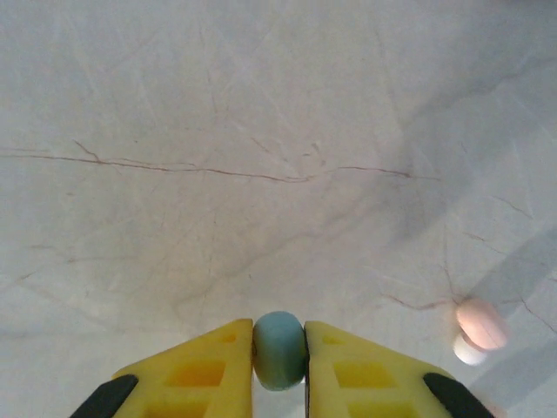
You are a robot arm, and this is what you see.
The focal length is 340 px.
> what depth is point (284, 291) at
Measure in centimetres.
11.5cm.
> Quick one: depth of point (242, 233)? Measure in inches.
4.2in.
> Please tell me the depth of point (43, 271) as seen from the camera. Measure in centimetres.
9.4cm.
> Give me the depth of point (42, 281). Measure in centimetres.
9.5cm.
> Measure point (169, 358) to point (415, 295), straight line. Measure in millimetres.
96mm.
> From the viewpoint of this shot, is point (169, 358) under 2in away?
Nope.
